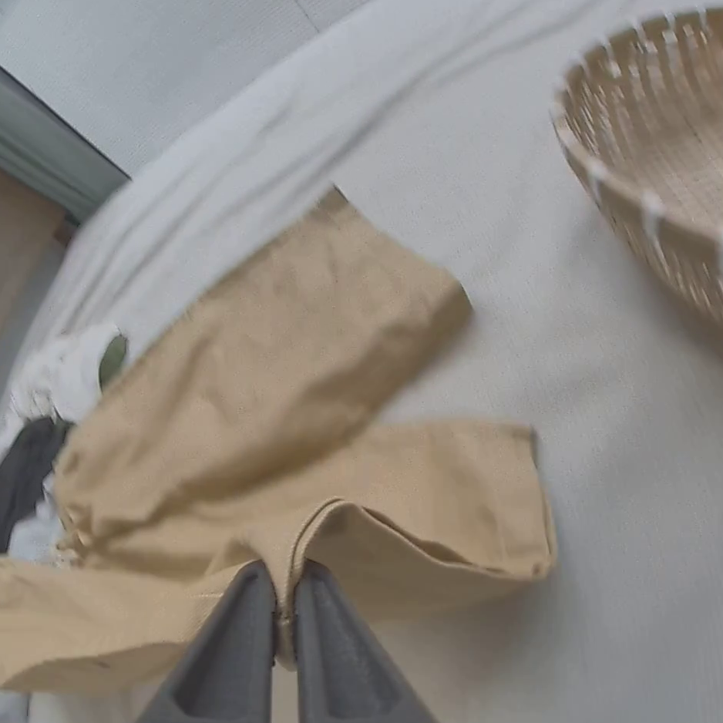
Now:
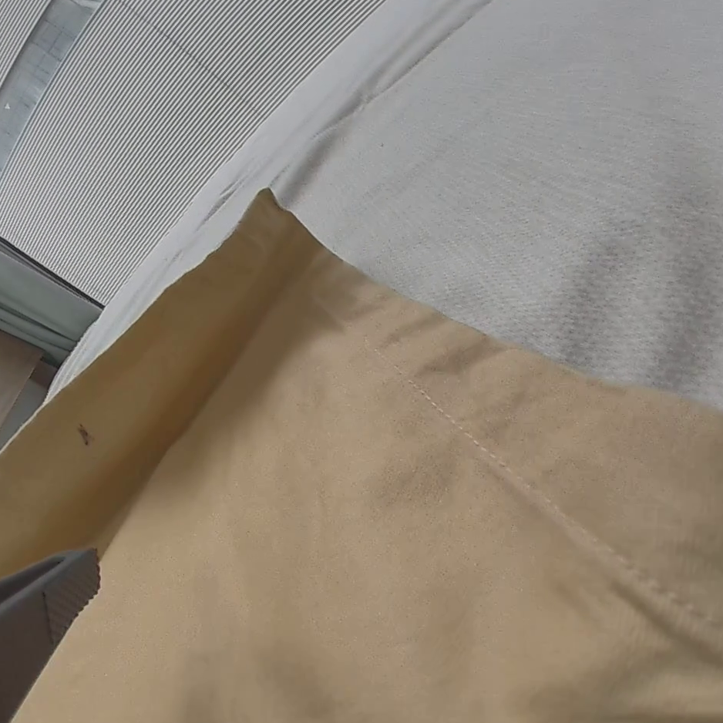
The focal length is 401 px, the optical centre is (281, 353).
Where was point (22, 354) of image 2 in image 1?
[48, 211]
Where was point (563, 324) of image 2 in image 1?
[448, 258]
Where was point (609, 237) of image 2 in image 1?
[473, 235]
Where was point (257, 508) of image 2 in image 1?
[335, 302]
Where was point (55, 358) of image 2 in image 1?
[76, 217]
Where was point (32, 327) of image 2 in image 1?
[60, 186]
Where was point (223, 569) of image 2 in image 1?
[321, 321]
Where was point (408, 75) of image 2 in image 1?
[436, 91]
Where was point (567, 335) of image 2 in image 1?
[448, 262]
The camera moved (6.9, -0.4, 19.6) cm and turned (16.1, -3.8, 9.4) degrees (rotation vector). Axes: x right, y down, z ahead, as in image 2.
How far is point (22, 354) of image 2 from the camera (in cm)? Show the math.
Match in image 1: (48, 211)
Lens distortion: too large to triangulate
Depth by eye ≈ 119.3 cm
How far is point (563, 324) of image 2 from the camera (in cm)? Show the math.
Match in image 1: (448, 258)
Lens distortion: too large to triangulate
Depth by eye ≈ 7.7 cm
